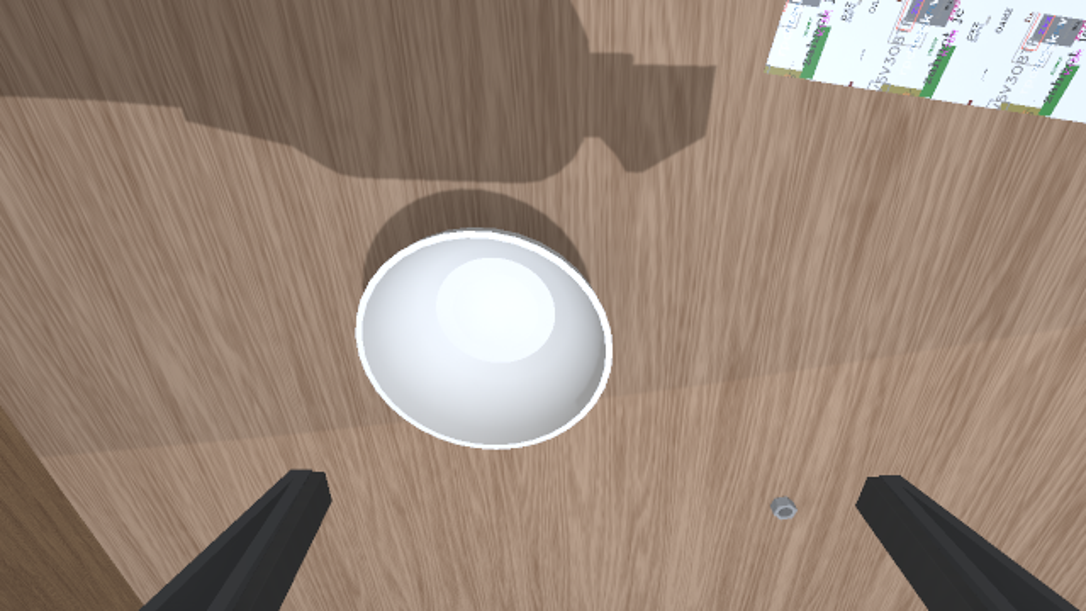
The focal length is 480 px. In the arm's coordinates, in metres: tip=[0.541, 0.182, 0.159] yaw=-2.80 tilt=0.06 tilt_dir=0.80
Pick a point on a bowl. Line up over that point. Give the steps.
Bowl: pixel (484, 338)
Spot straight below the gripper: (582, 211)
Error right in the image ≈ -0.050 m
Error up in the image ≈ -0.071 m
Image right, in the arm's axes = (cos(yaw), sin(yaw)) = (cos(-2.80), sin(-2.80)) = (-0.942, -0.335)
Image up, in the arm's axes = (-sin(yaw), cos(yaw)) = (0.335, -0.942)
Move = error right * image right + error up * image up = -0.050 * (-0.942, -0.335) + (-0.071) * (0.335, -0.942) = (0.023, 0.084) m
Target = tip + move = (0.541, 0.182) + (0.023, 0.084) = (0.564, 0.266) m
Distance to move = sqrt(0.023^2 + 0.084^2) = 0.087 m
Lined up before moving (within 0.02 m)? 0.087 >= 0.02, so no
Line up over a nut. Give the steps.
Nut: pixel (783, 508)
Spot straight below the gripper: (582, 211)
Error right in the image ≈ 0.142 m
Error up in the image ≈ -0.195 m
Image right, in the arm's axes = (cos(yaw), sin(yaw)) = (cos(-2.80), sin(-2.80)) = (-0.942, -0.335)
Image up, in the arm's axes = (-sin(yaw), cos(yaw)) = (0.335, -0.942)
Move = error right * image right + error up * image up = 0.142 * (-0.942, -0.335) + (-0.195) * (0.335, -0.942) = (-0.199, 0.136) m
Target = tip + move = (0.541, 0.182) + (-0.199, 0.136) = (0.342, 0.318) m
Distance to move = sqrt((-0.199)^2 + 0.136^2) = 0.241 m
Lined up before moving (within 0.02 m)? 0.241 >= 0.02, so no
